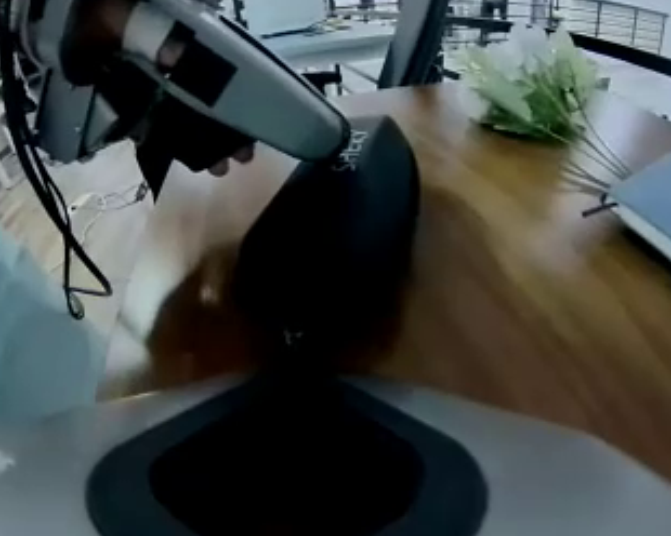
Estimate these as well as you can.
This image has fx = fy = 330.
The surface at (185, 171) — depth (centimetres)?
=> 25.8 cm
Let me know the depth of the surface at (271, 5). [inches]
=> 35.1 in
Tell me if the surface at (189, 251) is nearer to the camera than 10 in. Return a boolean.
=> true
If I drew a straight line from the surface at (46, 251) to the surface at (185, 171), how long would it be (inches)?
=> 69.1 in
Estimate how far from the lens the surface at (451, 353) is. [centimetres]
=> 13.4 cm
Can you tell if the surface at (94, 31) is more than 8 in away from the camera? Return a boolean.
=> false
